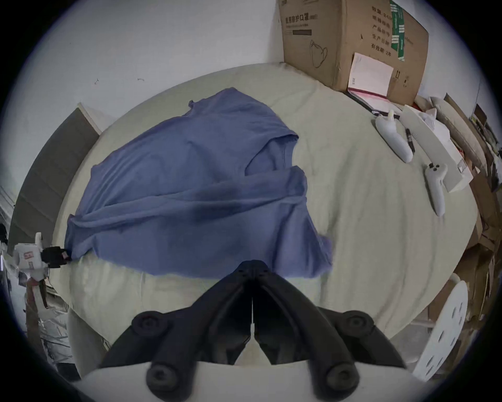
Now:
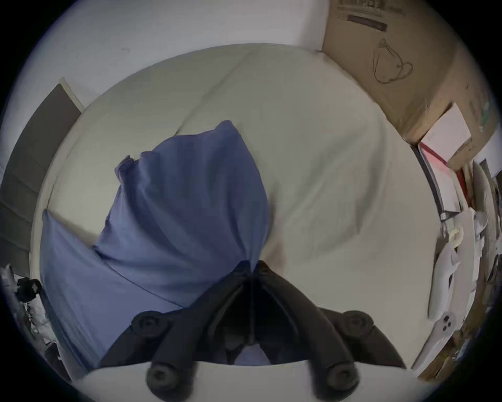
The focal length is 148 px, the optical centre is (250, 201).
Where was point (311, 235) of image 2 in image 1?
[277, 114]
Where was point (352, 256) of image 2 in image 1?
[298, 117]
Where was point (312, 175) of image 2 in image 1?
[274, 103]
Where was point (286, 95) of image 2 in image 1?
[260, 87]
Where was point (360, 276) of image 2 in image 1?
[305, 121]
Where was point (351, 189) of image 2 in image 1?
[292, 104]
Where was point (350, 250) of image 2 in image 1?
[296, 116]
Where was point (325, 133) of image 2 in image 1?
[279, 94]
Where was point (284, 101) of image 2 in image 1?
[259, 89]
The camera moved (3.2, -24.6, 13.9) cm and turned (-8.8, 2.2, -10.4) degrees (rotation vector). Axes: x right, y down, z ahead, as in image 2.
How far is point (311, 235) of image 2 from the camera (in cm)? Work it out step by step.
Same point in image 1: (277, 114)
Lens distortion: too large to triangulate
Estimated depth ~ 11.6 cm
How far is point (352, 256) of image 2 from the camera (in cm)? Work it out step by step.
Same point in image 1: (298, 117)
Lens distortion: too large to triangulate
Estimated depth ~ 10.7 cm
